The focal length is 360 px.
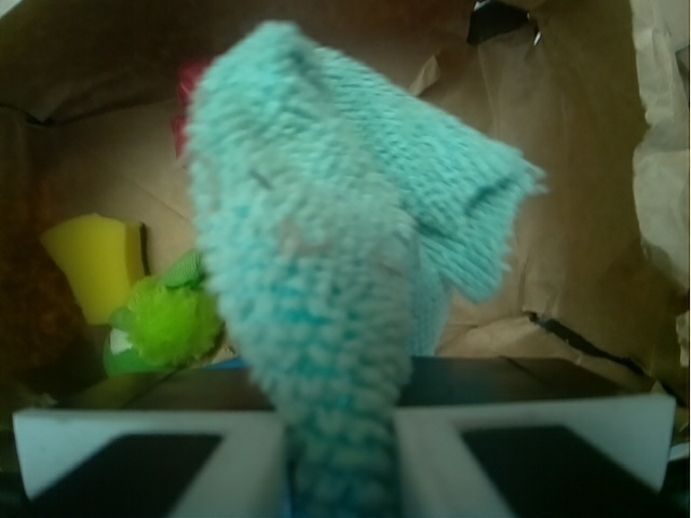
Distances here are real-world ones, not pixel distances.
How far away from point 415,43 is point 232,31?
0.321 feet

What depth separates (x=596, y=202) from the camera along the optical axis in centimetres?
14.8

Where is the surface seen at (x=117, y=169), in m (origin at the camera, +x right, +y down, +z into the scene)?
(-0.120, -0.053, 0.197)

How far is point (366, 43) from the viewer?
0.19m

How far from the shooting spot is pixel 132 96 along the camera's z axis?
195 mm

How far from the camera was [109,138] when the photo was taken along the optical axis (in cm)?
19.7

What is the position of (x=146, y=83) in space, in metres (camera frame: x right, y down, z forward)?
(-0.101, -0.101, 0.192)

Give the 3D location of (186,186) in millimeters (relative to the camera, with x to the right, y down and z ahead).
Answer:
(-79, -43, 196)

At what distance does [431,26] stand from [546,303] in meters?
0.16

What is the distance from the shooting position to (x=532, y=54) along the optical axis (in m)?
0.16

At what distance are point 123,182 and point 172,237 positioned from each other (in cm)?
4.3

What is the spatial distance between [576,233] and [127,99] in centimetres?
24.6

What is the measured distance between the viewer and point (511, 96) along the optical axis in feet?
0.58

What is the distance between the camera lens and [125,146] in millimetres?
197

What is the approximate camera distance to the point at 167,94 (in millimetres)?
196

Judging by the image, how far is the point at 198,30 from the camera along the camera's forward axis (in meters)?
0.17

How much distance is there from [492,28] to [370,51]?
6.4 centimetres
